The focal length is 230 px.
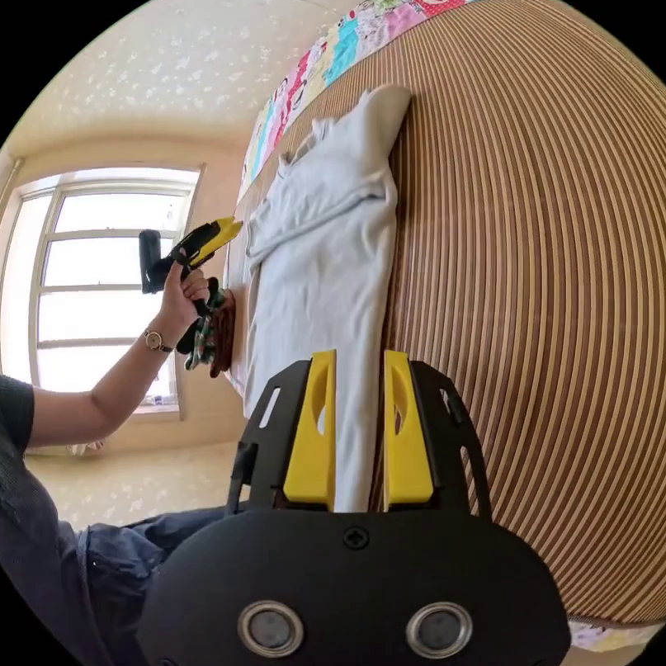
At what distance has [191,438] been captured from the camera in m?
1.463

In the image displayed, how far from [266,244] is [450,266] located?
40.1 cm

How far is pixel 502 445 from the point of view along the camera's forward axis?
4.94 inches

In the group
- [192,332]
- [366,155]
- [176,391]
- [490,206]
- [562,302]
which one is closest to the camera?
[562,302]

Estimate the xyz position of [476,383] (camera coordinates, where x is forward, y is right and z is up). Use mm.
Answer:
(151, 108, -36)

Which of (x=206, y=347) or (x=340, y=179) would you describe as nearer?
(x=340, y=179)

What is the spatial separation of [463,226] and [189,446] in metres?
1.984

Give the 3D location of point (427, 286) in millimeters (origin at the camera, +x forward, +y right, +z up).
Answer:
(194, 83, 43)

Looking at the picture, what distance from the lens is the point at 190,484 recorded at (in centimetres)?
106.1

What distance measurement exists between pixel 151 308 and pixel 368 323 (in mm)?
1778

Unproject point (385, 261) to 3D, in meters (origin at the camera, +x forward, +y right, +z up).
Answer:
(0.229, 0.053, 0.074)

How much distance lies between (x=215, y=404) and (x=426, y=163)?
1.784m

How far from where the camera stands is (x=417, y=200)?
20.4 centimetres

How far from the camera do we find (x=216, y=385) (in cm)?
152.9

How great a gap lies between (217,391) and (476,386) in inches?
67.67

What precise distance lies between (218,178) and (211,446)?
6.370 ft

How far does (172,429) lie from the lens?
139.2 cm

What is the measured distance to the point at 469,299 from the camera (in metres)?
0.160

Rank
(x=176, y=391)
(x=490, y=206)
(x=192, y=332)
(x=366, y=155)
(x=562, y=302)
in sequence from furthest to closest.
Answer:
(x=176, y=391) → (x=192, y=332) → (x=366, y=155) → (x=490, y=206) → (x=562, y=302)

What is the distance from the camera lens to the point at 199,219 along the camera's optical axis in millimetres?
1372

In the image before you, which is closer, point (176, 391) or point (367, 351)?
point (367, 351)

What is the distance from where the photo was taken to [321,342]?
311 millimetres

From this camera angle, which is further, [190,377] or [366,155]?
[190,377]
